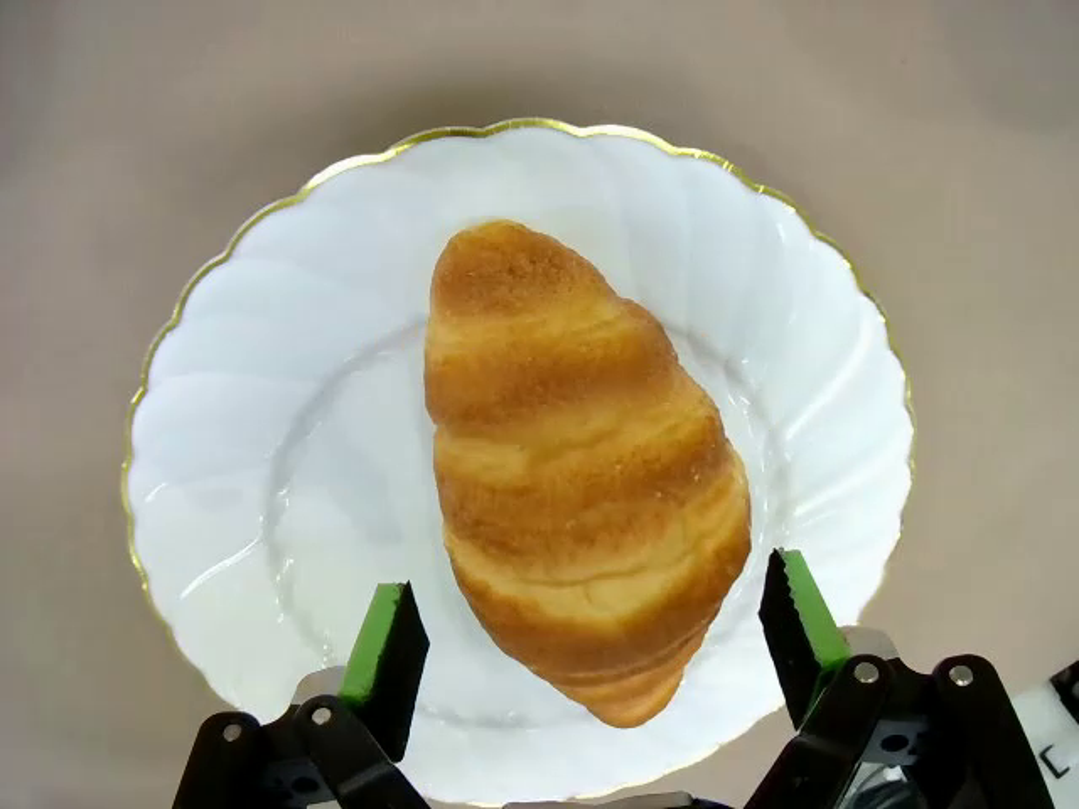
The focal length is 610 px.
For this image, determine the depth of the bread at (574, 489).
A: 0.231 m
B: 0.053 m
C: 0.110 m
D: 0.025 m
C
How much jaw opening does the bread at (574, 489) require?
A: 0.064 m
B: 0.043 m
A
